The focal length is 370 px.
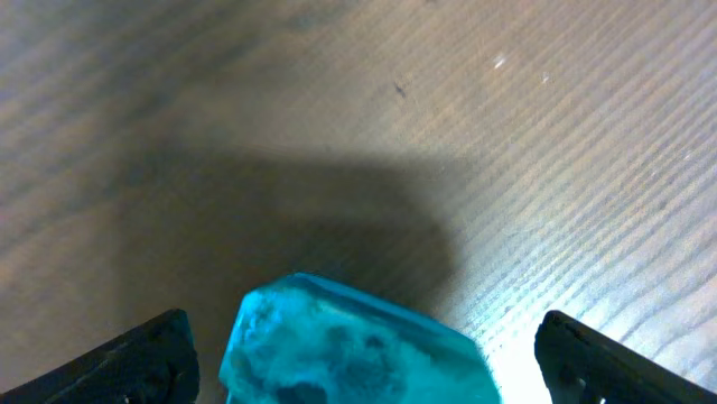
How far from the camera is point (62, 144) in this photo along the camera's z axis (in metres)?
0.134

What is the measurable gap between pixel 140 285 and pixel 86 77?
8.0 cm

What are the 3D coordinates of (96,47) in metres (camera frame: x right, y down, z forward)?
(-0.100, -0.058, 0.136)

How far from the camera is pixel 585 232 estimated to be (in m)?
0.132

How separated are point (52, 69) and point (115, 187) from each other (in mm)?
52

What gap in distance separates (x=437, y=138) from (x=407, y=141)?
11 millimetres

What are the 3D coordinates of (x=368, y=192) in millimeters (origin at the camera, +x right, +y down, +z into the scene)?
(2, -4, 133)

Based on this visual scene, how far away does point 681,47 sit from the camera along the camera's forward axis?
0.446 ft

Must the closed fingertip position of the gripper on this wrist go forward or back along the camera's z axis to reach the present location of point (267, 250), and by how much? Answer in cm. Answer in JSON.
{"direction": "forward", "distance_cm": 3.6}

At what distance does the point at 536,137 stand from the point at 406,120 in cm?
4.8

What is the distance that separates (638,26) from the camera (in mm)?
136

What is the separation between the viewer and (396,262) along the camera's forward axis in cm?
13.1

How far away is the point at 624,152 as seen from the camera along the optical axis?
13.4 cm

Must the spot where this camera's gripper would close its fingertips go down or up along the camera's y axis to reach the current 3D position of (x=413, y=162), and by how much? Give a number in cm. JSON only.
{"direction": "up", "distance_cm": 4.8}

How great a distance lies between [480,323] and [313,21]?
12.7 centimetres

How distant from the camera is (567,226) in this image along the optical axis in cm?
13.2

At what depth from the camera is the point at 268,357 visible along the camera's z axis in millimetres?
89

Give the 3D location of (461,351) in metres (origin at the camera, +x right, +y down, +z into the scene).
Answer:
(0.025, 0.038, 0.091)

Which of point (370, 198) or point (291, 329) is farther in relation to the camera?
point (370, 198)

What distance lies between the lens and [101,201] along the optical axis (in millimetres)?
132

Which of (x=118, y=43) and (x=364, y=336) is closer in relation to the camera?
(x=364, y=336)

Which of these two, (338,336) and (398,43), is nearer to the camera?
(338,336)

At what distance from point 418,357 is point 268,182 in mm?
80

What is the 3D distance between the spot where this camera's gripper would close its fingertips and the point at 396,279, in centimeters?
3.9

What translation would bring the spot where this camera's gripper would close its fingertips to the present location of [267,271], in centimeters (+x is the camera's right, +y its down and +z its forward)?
(-3.3, -0.9, 3.6)
